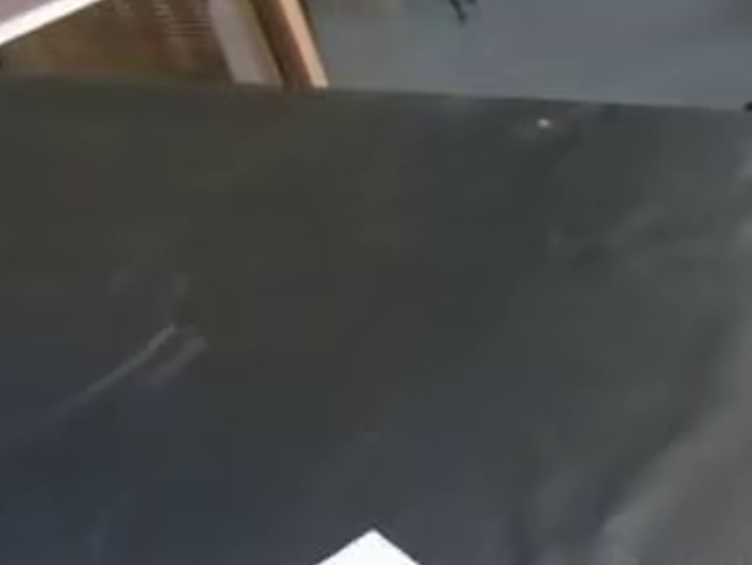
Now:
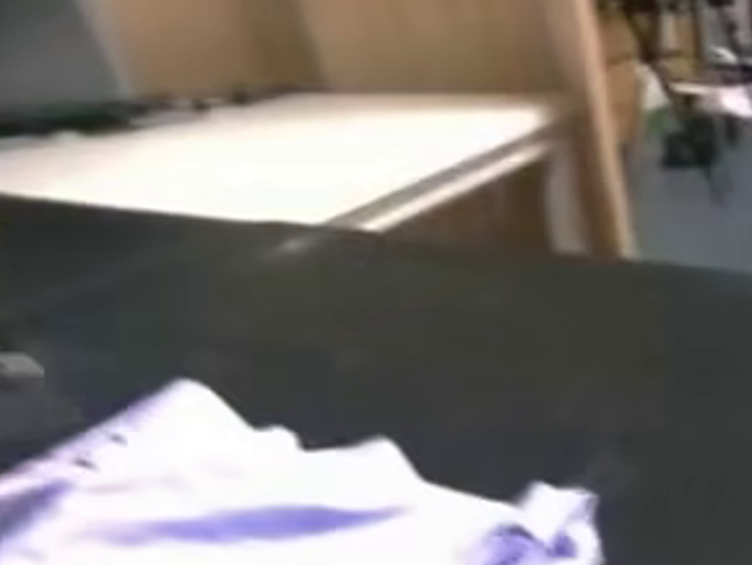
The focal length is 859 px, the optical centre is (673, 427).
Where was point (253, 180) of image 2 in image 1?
out of view
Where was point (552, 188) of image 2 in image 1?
[217, 5]
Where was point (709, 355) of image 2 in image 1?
[325, 193]
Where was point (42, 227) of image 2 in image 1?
out of view
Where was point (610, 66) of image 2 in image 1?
out of view
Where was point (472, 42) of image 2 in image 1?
out of view
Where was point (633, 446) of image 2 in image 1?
[215, 315]
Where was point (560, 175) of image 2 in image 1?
out of view
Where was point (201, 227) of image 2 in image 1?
out of view
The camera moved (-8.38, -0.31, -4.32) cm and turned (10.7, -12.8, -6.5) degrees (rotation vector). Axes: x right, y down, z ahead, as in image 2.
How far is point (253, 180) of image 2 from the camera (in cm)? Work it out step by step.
In image 1: out of view, so can't triangulate
Depth ≈ 102.2 cm
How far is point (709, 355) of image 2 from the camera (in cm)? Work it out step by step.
In image 1: (325, 193)
Lens distortion: small
Without the rotation = (325, 193) rotated by (-10.7, 12.8, 6.5) degrees = (558, 344)
Shift in x = 558 - 709 = -151 px
Pixels from centre = 558 - 673 = -115 px
Depth = (focal length * move right - pixels from centre * move ahead) / shift = (859 * (-8.38) - (-115) * (-4.32)) / (-151) = (-7198.42 - 496.8) / (-151) = -7695.22 / (-151) = 51.0 cm
